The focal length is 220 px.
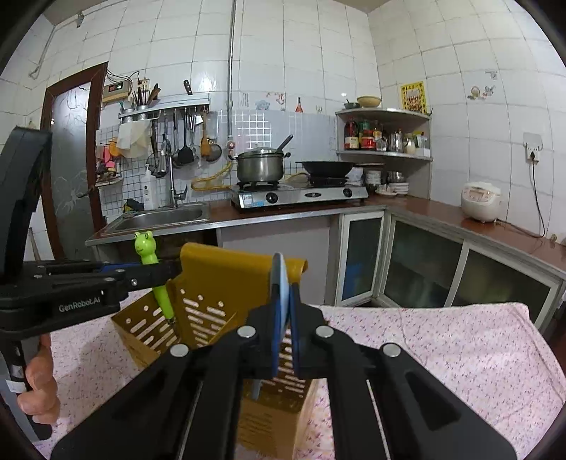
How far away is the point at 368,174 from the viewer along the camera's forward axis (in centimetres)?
159.7

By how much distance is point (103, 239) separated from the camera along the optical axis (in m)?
0.678

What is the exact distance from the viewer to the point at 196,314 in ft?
0.618

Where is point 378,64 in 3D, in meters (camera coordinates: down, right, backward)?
(-1.608, 0.910, -1.475)

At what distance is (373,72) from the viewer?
150.4cm

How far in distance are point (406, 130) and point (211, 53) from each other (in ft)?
5.124

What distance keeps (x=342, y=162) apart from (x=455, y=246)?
2.463ft

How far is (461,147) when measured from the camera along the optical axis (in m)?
1.017

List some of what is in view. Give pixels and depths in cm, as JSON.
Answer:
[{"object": "flat grey-blue utensil handle", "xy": [279, 294], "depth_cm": 10.5}, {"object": "two-burner gas stove", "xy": [301, 198], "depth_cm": 102.5}, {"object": "steel sink", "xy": [163, 214], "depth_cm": 104.3}]

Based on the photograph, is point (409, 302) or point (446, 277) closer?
point (446, 277)

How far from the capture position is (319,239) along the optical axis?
113.5 cm

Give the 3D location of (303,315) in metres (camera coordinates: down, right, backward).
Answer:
(0.037, 0.009, -0.093)

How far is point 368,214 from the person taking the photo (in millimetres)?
1122

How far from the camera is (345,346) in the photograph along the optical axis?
0.222 ft

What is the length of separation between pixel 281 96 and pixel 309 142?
404 millimetres

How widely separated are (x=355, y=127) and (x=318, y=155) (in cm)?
37.9

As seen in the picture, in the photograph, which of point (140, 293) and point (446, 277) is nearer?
point (140, 293)

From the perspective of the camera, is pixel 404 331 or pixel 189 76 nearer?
pixel 404 331
